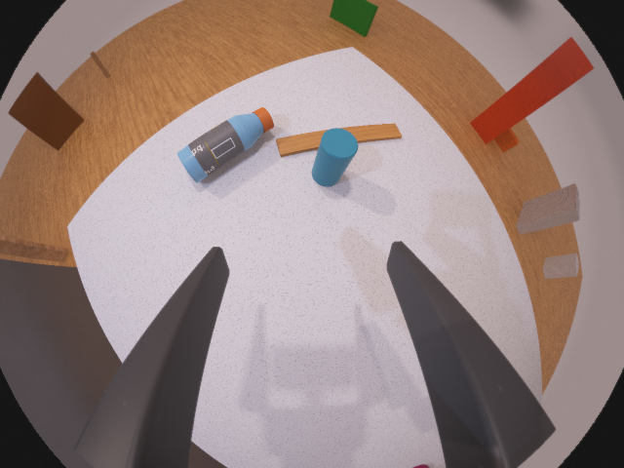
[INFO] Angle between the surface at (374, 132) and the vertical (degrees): 90 deg
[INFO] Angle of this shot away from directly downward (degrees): 12 deg
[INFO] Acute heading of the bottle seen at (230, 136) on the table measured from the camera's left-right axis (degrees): 38 deg
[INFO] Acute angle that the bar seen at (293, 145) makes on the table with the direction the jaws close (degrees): 15 deg
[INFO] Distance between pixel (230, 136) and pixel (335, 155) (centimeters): 11.3 centimeters
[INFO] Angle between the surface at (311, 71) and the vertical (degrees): 90 deg
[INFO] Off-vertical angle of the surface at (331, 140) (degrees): 90 deg
